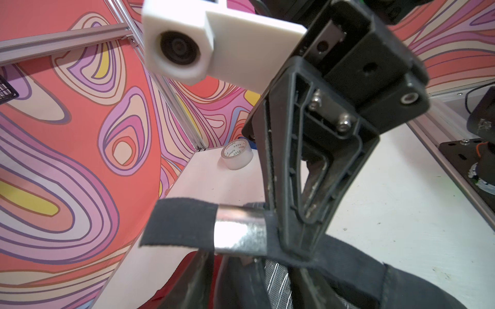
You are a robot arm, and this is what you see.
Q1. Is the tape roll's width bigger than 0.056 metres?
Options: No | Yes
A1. Yes

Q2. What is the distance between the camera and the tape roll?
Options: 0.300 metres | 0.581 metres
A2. 0.581 metres

